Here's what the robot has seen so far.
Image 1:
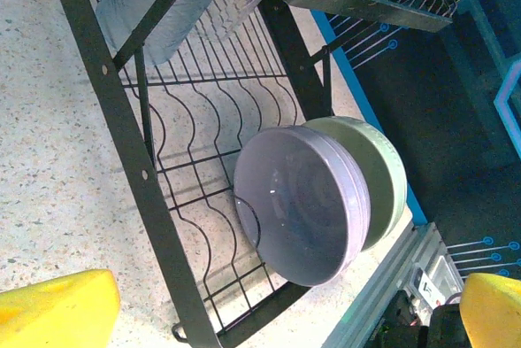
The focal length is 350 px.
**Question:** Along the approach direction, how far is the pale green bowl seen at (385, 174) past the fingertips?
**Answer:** 0.223m

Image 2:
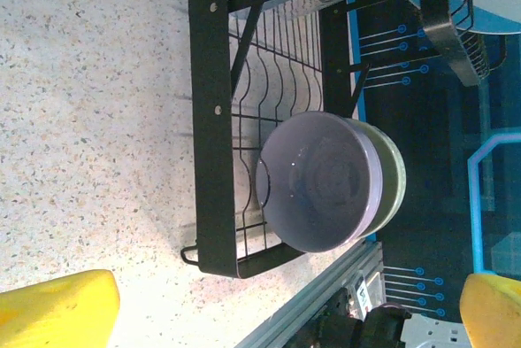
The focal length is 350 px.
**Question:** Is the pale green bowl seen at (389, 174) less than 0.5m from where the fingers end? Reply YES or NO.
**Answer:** YES

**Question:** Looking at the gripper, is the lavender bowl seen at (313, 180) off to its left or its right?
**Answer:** right

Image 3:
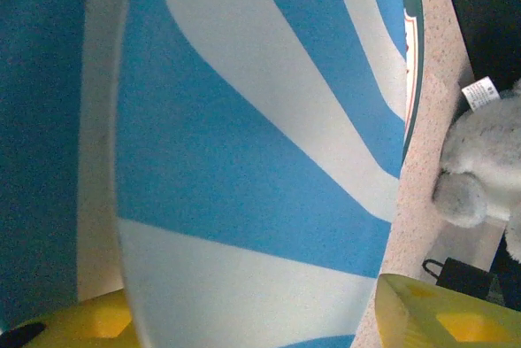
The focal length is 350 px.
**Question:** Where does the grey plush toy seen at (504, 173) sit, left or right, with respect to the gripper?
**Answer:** right

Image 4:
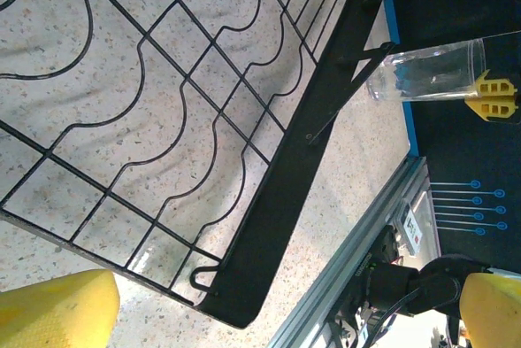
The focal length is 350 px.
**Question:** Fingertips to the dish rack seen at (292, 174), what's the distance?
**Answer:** 0.184m

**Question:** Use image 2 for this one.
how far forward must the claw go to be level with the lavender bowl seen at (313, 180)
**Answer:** 0.306m

